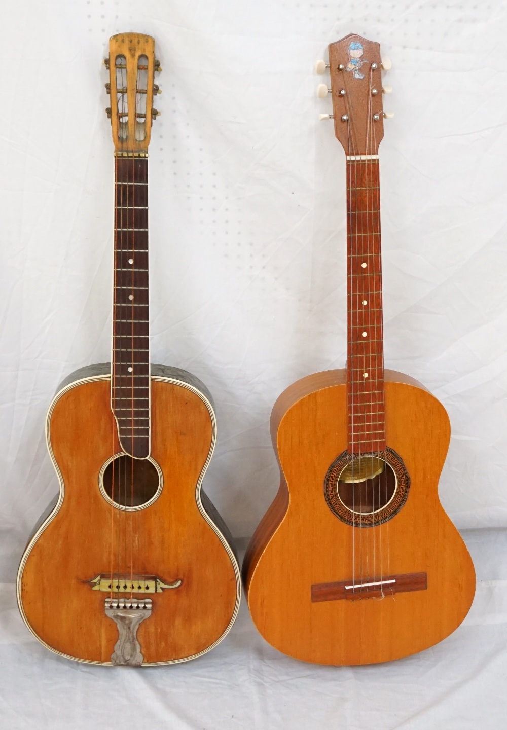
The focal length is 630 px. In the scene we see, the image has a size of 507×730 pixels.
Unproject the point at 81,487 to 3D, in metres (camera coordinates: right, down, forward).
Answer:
(-0.36, 0.26, 1.33)

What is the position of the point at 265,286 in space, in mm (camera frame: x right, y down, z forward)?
(30, -193, 1536)

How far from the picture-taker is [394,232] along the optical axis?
153 centimetres

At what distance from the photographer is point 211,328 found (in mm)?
1557

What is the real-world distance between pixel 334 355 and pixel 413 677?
0.76 metres

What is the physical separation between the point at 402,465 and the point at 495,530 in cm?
61

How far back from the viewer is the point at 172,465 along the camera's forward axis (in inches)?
52.7

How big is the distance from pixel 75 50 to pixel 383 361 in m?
0.94

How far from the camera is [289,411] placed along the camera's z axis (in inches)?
52.5

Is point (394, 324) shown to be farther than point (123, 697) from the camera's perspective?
Yes

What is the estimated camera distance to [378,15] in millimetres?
1390

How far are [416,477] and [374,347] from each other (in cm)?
30

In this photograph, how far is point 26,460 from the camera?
159cm

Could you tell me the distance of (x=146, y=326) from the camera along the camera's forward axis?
1.32 m

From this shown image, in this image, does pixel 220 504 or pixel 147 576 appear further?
pixel 220 504

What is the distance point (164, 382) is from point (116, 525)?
326 mm

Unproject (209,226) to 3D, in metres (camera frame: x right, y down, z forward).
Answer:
(-0.10, -0.33, 1.49)

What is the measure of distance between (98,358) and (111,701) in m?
0.76

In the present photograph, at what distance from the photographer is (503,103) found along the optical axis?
1461 mm

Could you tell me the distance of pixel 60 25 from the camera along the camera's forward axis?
134 cm
